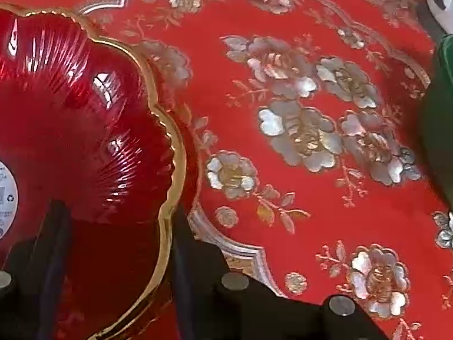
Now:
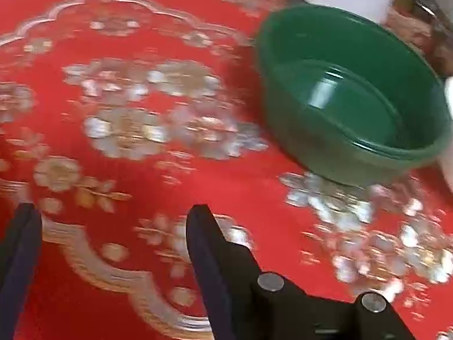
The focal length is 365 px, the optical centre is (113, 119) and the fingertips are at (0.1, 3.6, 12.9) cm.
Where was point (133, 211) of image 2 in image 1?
[313, 234]
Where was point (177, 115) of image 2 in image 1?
[347, 124]
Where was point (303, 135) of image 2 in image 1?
out of view
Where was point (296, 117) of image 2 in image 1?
out of view
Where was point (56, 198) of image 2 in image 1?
[231, 207]
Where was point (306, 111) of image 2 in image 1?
out of view
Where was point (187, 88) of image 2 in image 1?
[352, 94]
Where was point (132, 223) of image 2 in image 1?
[314, 250]
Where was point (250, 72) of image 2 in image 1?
[401, 89]
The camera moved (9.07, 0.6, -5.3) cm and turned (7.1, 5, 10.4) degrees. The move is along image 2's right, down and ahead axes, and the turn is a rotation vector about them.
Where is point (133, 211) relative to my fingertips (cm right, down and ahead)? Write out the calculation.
In image 1: (313, 234)
Lens distortion: too large to triangulate
Depth by eye ~ 21.9 cm
Right of the camera = (x - centre x) * depth / focal length = (133 - 113) * 21.9 / 365 = 1.2 cm
Down from the camera = (y - centre y) * depth / focal length = (211 - 119) * 21.9 / 365 = 5.5 cm
From the fingertips = (right, down, depth) - fingertips = (1.2, 5.5, 21.9) - (0.1, 3.6, 12.9) = (1.1, 1.9, 9.0) cm
Would closing now pinch that exact spot? no
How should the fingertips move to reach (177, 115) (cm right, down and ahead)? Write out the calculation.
In image 1: (347, 124)
Lens distortion: too large to triangulate
Depth by eye ~ 27.4 cm
Right of the camera = (x - centre x) * depth / focal length = (177 - 113) * 27.4 / 365 = 4.8 cm
Down from the camera = (y - centre y) * depth / focal length = (115 - 119) * 27.4 / 365 = -0.3 cm
From the fingertips = (right, down, depth) - fingertips = (4.8, -0.3, 27.4) - (0.1, 3.6, 12.9) = (4.7, -3.9, 14.5) cm
Would closing now pinch that exact spot? no
